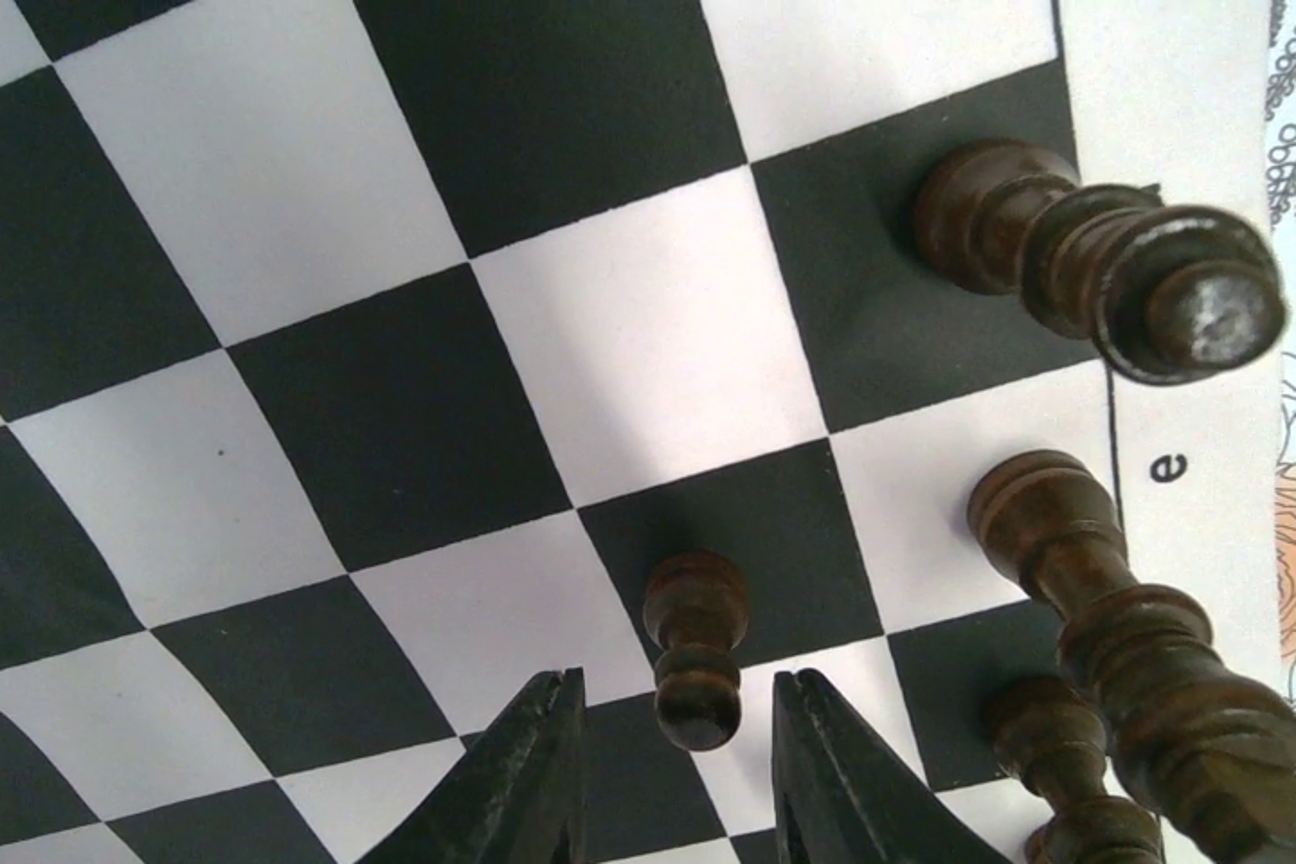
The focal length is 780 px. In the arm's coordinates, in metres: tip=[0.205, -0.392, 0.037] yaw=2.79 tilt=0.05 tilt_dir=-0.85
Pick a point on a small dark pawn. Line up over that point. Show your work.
Small dark pawn: pixel (697, 621)
Where the gripper would land: (677, 691)
Offset right in the picture ≈ 0.002 m
Offset up in the picture ≈ 0.002 m
Picture right, in the arm's axes = (cos(yaw), sin(yaw)) = (cos(2.79), sin(2.79)) = (-0.939, 0.344)
Picture up, in the arm's axes = (-sin(yaw), cos(yaw)) = (-0.344, -0.939)
Move = offset right · picture right + offset up · picture up = 0.002 · (-0.939, 0.344) + 0.002 · (-0.344, -0.939) = (-0.003, -0.001) m
New position = tip + move = (0.205, -0.392) + (-0.003, -0.001) = (0.202, -0.393) m
Distance to move = √((-0.003)² + (-0.001)²) = 0.003 m
Already lined up (within 0.02 m)? 0.003 < 0.02, so yes
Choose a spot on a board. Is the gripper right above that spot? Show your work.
Board: pixel (346, 414)
Where the gripper would land: (677, 691)
Offset right in the picture ≈ -0.047 m
Offset up in the picture ≈ 0.029 m
Picture right, in the arm's axes = (cos(yaw), sin(yaw)) = (cos(2.79), sin(2.79)) = (-0.939, 0.344)
Picture up, in the arm's axes = (-sin(yaw), cos(yaw)) = (-0.344, -0.939)
Move = offset right · picture right + offset up · picture up = -0.047 · (-0.939, 0.344) + 0.029 · (-0.344, -0.939) = (0.034, -0.043) m
New position = tip + move = (0.205, -0.392) + (0.034, -0.043) = (0.239, -0.435) m
Distance to move = √(0.034² + (-0.043)²) = 0.055 m
Lined up (within 0.02 m)? 0.055 ≥ 0.02, so no
